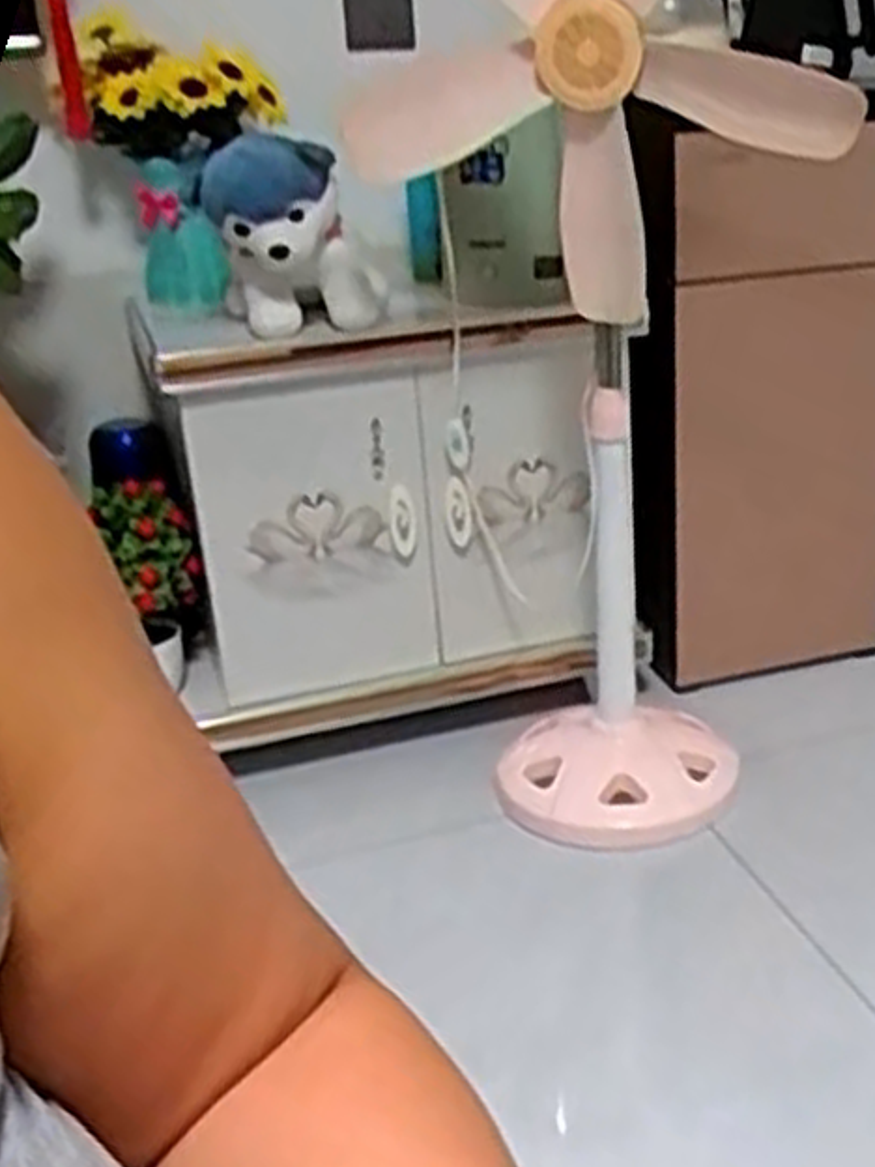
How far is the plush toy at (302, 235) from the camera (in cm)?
139.4
